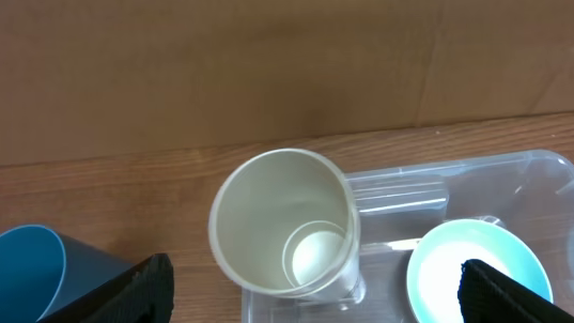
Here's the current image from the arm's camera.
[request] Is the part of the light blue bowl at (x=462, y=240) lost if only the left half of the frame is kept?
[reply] yes
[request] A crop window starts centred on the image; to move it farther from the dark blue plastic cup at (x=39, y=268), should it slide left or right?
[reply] right
